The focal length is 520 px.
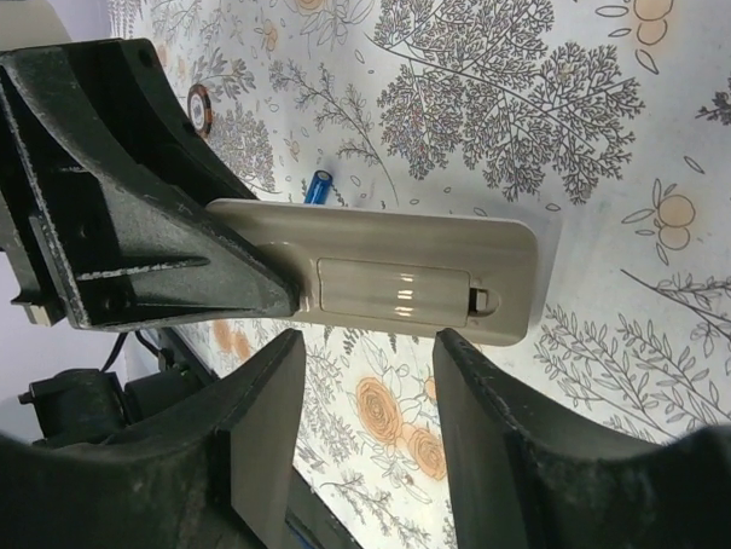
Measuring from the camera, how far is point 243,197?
0.218 m

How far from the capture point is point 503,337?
0.603ft

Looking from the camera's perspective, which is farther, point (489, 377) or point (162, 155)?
point (162, 155)

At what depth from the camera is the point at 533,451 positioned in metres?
0.064

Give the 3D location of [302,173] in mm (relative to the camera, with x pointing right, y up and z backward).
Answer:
(-37, 59, -308)

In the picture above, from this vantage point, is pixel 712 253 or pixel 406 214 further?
pixel 406 214

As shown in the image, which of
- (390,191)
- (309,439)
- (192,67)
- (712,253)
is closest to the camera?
(712,253)

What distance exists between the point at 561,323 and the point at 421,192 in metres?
0.084

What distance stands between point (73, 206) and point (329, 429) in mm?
221

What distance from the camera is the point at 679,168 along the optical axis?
15.0cm

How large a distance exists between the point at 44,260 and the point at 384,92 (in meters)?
0.158

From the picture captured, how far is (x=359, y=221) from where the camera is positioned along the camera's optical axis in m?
0.185

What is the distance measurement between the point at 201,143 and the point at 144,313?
0.075 metres

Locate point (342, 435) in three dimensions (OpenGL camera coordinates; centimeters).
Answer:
(-1.5, -10.3, -33.5)

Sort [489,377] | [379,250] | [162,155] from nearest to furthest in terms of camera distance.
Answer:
[489,377] → [379,250] → [162,155]

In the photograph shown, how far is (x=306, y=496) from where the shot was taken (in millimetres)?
396

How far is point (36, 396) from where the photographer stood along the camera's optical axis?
17.08 inches

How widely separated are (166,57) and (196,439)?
17.44 inches

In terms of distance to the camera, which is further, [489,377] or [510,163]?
[510,163]

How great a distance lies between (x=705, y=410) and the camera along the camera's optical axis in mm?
158

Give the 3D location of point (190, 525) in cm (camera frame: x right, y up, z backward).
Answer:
(-2.1, -3.0, -6.2)

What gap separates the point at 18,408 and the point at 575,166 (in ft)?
1.529

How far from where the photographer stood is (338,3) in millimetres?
253
